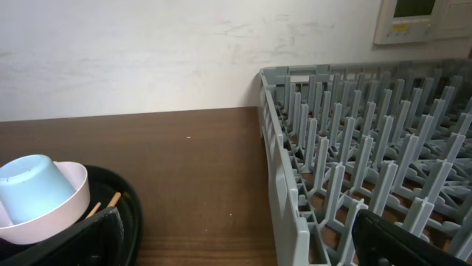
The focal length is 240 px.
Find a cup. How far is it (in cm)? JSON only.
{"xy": [37, 188], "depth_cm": 28.4}
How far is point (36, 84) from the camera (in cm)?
61.0
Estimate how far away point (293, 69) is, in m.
0.601
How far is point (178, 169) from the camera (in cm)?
41.9
